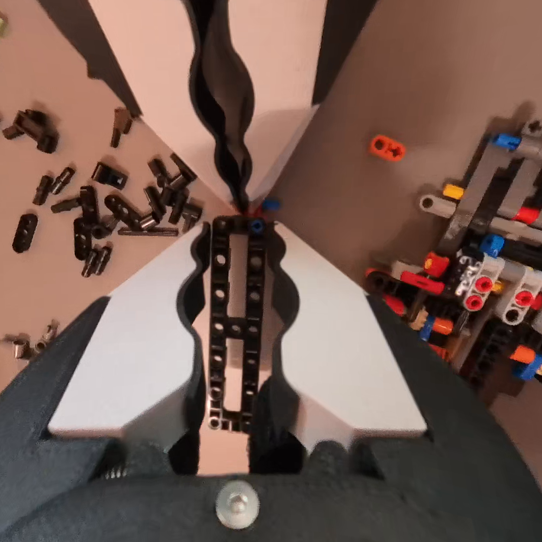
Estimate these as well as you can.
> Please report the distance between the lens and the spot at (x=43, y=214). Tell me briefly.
Estimated at 17.9 cm.
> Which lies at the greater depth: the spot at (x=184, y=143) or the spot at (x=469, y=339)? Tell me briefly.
The spot at (x=469, y=339) is the farther one.
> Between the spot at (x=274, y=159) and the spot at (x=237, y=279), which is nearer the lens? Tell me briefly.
Closer: the spot at (x=274, y=159)
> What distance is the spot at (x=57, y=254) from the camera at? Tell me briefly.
It's roughly 18.4 cm from the lens.
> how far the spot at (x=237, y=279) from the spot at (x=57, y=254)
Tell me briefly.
Best guess: 10.6 cm.
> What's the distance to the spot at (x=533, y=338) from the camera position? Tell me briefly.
Roughly 16.0 cm.
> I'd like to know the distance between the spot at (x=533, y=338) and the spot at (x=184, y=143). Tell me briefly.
Estimated: 16.4 cm.
